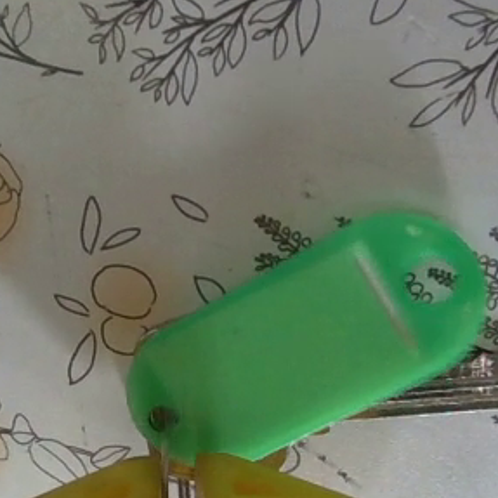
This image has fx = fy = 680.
Question: What does the green key at (325, 335) measure lengthwise? A rough figure will do. Answer in a sentence.
Answer: From one end to the other, the green key at (325, 335) is roughly 2 inches.

